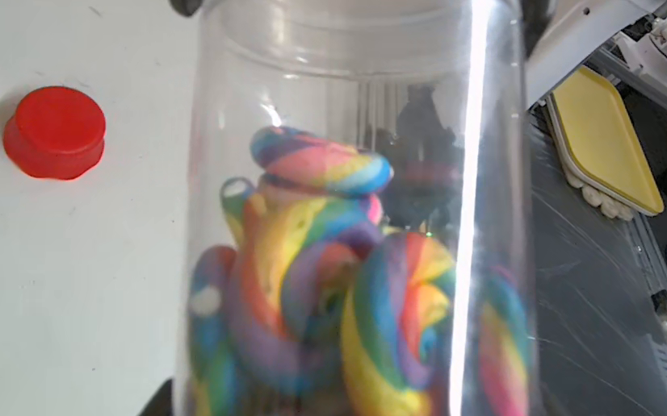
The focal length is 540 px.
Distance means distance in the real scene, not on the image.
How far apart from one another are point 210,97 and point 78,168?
1.308ft

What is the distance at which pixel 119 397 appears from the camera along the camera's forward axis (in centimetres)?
39.5

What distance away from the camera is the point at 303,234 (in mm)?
75

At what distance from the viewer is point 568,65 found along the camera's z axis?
1.413ft

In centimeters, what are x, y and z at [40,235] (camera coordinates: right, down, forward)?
(-21.3, 1.5, 41.4)

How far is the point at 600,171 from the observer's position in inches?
33.57

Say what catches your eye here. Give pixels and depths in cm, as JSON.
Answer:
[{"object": "rainbow-swirled candies", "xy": [335, 314], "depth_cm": 7.4}]

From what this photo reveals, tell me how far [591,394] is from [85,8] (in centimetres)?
66.6

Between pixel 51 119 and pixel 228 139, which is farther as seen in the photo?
pixel 51 119

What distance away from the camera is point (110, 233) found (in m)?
0.441

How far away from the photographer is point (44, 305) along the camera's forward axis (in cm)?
39.5

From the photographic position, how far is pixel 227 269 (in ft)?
0.256

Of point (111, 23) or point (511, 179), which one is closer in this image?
point (511, 179)

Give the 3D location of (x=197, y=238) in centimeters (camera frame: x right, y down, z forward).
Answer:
(-2.0, 0.3, 8.4)

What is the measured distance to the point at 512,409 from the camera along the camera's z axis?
0.268 ft

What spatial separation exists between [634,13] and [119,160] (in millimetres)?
431

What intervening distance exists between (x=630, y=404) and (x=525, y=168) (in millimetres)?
690
